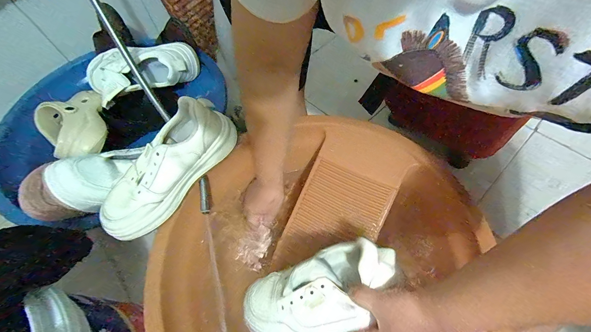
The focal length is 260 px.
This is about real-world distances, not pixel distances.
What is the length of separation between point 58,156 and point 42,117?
0.490 feet

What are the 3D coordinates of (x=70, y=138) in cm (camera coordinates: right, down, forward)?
(-42.8, -5.2, 48.7)

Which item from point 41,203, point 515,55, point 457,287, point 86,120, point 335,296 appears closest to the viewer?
point 515,55

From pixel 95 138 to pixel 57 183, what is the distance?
0.15m

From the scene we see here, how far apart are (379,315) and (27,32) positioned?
3.563 feet

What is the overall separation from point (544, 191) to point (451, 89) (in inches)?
20.30

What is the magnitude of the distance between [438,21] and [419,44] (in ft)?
0.06

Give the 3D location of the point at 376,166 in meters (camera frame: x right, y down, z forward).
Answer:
(0.145, 0.001, 0.460)

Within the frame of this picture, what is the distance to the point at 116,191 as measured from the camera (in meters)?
0.39

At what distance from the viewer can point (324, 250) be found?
37.9 centimetres

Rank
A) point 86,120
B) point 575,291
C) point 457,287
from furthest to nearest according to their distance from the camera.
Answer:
point 86,120, point 457,287, point 575,291

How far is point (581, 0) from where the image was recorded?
12.1 centimetres

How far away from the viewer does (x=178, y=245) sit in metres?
0.42

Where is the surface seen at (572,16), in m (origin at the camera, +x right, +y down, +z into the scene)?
(0.135, -0.073, 0.125)

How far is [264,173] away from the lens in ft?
1.70

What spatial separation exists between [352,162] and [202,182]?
0.27 meters

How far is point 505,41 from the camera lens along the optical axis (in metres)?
0.15

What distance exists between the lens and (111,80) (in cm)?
52.1

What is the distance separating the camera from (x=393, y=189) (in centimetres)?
44.3

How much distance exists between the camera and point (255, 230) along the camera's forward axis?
1.600 ft

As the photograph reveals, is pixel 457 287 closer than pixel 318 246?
Yes

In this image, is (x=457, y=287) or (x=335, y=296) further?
(x=335, y=296)
